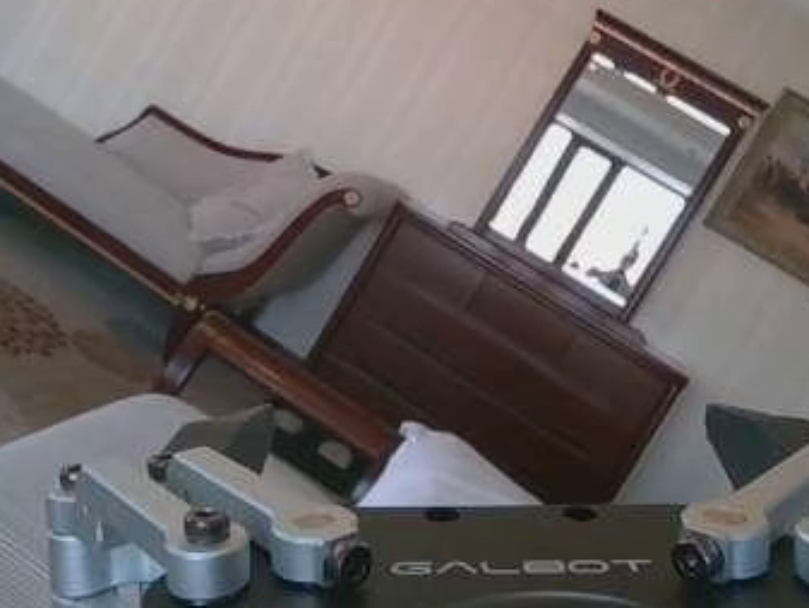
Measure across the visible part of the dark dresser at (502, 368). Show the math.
Physical size ≈ 111.9 cm
Opposite edges: (355, 281), (638, 449)
Size in pixels = √((638 − 355)² + (449 − 281)²) = 329 px
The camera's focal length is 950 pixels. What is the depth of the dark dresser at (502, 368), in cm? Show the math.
Depth = focal length × physical size ÷ size in pixels = 950 × 111.9 ÷ 329 = 323.1 cm
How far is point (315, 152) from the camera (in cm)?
384.5
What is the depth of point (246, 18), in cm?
390.5
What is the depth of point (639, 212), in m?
3.641
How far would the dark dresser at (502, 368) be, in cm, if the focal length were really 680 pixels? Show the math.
Depth = focal length × physical size ÷ size in pixels = 680 × 111.9 ÷ 329 = 231.3 cm
